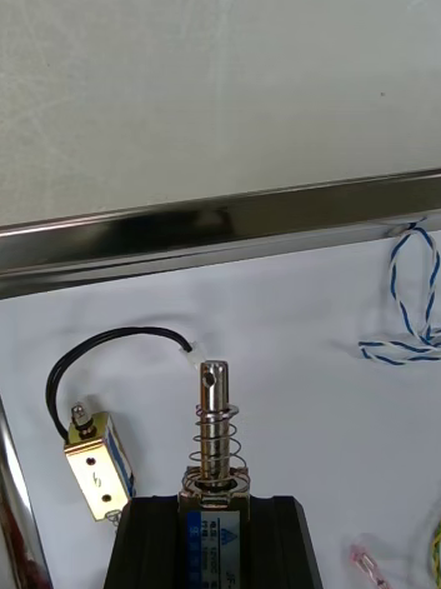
**Which is closest to the camera between the point at column 440, row 547 and the point at column 31, row 475? Return JSON.**
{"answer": "point at column 31, row 475"}

